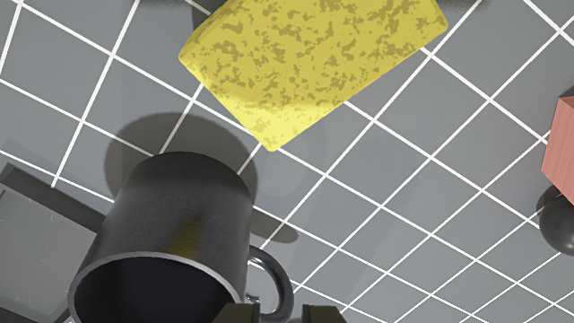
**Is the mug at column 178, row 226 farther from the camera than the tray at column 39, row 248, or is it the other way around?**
The tray.

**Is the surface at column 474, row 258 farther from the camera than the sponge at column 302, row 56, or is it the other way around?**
The surface at column 474, row 258.

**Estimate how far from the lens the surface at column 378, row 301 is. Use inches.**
About 13.0 in.

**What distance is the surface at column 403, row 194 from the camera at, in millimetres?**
About 270 mm.

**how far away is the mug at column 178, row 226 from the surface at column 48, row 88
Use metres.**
About 0.110 m.

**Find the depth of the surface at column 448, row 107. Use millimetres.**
About 236 mm.

